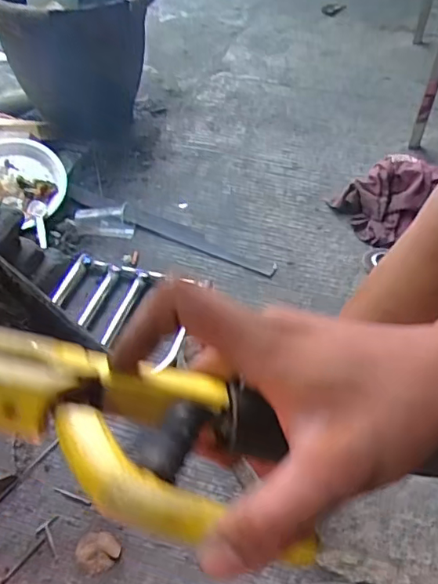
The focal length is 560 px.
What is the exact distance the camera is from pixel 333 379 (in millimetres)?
219

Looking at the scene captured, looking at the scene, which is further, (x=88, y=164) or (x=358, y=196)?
(x=88, y=164)

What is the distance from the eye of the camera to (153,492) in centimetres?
20.2

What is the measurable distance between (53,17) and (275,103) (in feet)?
1.865

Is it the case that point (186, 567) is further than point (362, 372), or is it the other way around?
point (186, 567)

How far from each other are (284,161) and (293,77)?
0.423 meters

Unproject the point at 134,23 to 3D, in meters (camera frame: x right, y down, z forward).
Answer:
(-0.171, -0.548, 1.208)

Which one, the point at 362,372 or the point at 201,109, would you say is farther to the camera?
the point at 201,109

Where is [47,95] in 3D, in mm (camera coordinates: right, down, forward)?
(-369, -423, 1277)

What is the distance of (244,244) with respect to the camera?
1.074 metres

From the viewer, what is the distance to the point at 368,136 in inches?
52.40

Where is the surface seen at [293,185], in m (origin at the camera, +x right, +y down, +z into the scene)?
(0.159, -0.226, 1.205)

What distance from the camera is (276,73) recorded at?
1.591 meters

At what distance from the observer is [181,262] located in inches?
40.90

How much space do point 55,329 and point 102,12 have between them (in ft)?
2.523

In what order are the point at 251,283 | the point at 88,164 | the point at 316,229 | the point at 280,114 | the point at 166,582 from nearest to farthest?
the point at 166,582 < the point at 251,283 < the point at 316,229 < the point at 88,164 < the point at 280,114

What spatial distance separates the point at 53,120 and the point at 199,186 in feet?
1.362

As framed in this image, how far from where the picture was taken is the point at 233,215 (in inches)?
44.67

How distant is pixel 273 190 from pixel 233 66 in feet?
1.882

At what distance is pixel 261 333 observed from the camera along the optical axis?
9.13 inches

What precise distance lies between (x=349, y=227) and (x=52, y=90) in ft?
2.269

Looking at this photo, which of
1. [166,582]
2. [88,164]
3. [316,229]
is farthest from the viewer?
[88,164]

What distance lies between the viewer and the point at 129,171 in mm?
1232
